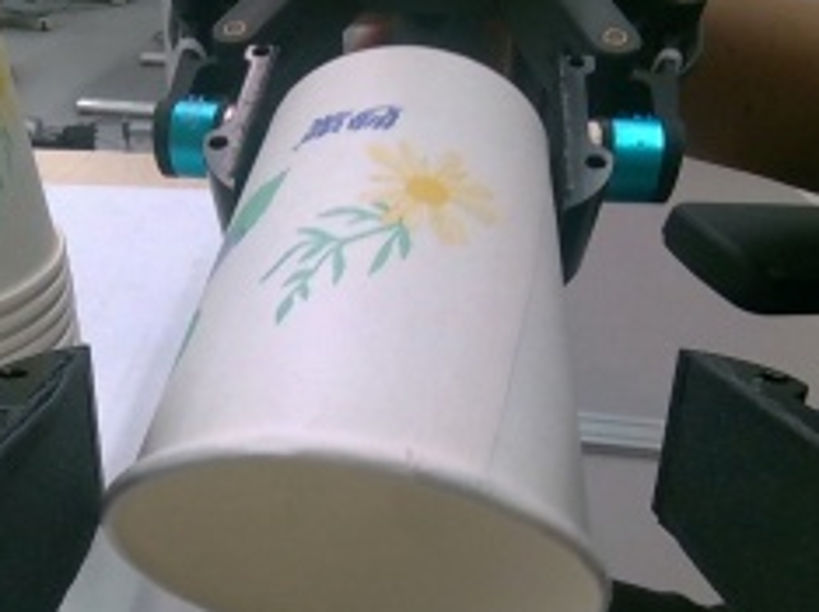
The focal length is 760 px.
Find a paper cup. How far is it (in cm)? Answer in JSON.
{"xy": [344, 498], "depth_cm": 8.7}
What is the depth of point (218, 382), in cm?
9.2
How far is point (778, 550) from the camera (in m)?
0.08
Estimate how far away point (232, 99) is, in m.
0.16
